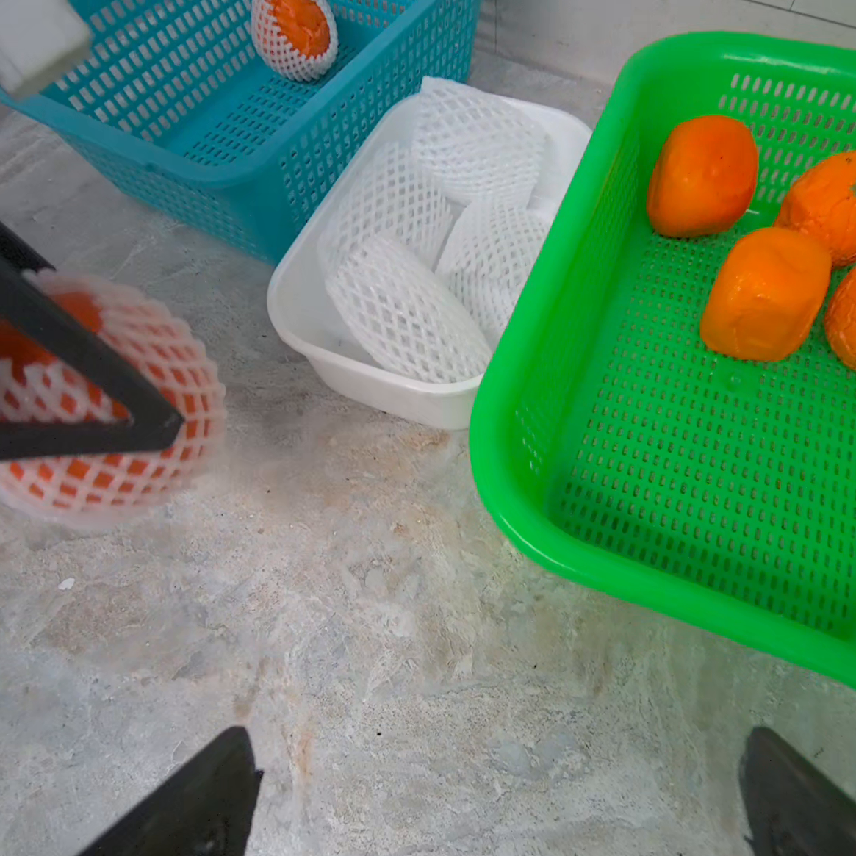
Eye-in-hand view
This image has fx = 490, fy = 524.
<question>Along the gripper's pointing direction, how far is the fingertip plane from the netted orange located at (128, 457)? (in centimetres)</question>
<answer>10.3 cm</answer>
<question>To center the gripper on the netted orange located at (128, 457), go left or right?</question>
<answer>Left</answer>
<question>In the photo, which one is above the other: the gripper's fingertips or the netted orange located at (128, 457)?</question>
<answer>The netted orange located at (128, 457)</answer>
